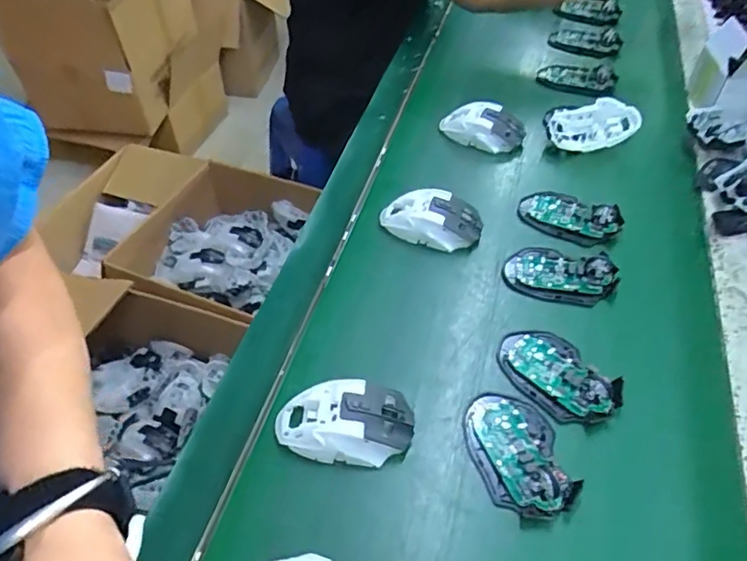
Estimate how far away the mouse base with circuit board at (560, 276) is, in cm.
62.4
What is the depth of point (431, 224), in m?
0.66
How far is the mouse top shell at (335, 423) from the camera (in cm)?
50.2
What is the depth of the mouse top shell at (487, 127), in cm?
80.4
